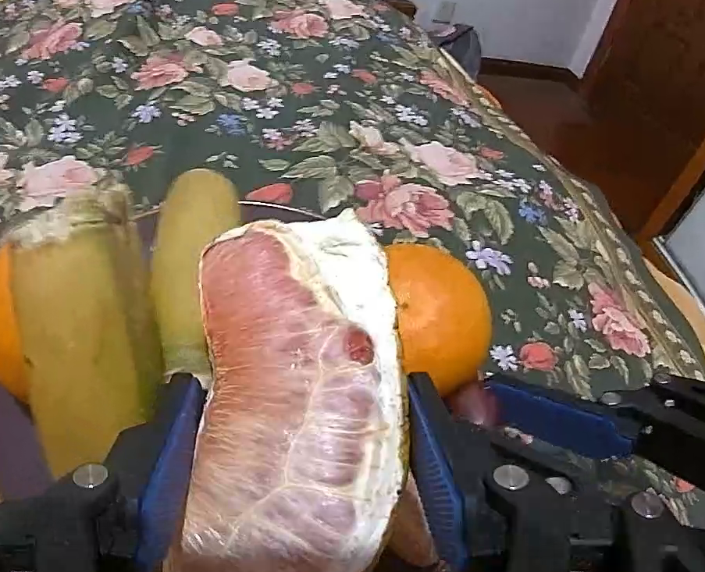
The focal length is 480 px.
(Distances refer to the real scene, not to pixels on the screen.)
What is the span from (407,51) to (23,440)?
47.7 cm

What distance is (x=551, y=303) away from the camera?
0.259 meters

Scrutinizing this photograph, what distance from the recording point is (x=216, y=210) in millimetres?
185

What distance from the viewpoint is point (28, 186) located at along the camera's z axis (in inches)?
9.04

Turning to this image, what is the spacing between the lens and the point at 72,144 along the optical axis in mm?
264

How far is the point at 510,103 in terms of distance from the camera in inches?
70.13

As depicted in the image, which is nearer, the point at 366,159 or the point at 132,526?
the point at 132,526

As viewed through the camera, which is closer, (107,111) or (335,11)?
(107,111)

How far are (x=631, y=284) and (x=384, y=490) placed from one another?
29.2 cm

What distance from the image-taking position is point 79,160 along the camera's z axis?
10.02 inches

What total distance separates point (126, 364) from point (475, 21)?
76.96 inches

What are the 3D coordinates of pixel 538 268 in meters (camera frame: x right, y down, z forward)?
(0.112, -0.009, 0.274)

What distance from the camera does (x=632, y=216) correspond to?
4.914 feet

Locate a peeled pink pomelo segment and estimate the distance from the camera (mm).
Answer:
(304,447), 99 mm

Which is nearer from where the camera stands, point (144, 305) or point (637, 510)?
point (637, 510)

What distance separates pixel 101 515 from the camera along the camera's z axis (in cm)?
6.5

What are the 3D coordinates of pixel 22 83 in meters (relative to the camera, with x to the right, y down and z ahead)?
(-0.245, -0.152, 0.274)

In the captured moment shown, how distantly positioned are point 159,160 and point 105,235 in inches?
7.61

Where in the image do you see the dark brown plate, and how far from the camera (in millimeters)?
(7,447), 129 millimeters
